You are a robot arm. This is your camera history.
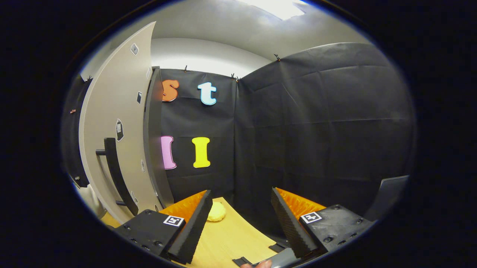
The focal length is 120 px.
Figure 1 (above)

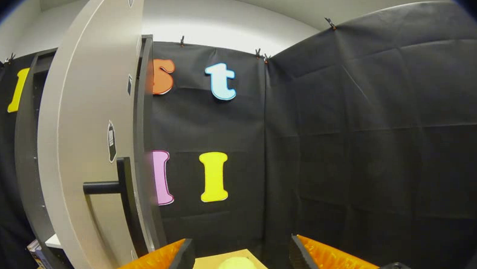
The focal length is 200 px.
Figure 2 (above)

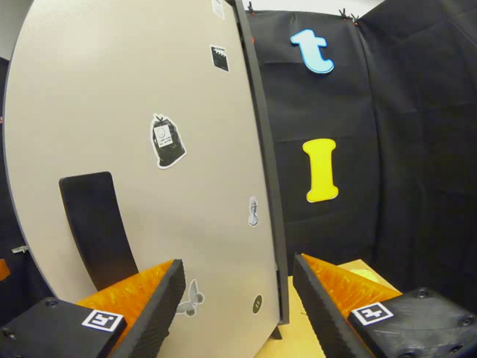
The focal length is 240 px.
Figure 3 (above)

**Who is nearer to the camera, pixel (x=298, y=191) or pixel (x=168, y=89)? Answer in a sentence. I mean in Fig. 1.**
That's pixel (x=298, y=191).

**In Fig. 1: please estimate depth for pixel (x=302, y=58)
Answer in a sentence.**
I'd say 456 mm.

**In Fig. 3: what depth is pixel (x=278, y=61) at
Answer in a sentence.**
It's about 803 mm away.

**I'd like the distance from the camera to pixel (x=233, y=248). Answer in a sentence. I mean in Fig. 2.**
It's about 897 mm away.

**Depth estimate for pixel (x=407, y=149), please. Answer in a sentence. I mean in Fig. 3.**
The depth is 737 mm.

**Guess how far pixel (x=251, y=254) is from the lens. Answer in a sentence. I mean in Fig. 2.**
It's roughly 695 mm from the lens.

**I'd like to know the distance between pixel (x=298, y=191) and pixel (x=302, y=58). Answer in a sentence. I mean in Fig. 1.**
My estimate is 835 mm.

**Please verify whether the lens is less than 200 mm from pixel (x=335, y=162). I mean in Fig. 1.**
No

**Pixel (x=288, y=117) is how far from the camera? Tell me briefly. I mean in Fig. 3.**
Roughly 841 mm.

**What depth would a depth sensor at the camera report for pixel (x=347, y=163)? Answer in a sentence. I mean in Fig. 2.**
It's roughly 604 mm from the lens.

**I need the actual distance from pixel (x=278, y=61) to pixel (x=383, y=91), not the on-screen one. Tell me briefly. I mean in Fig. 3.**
471 mm or so.

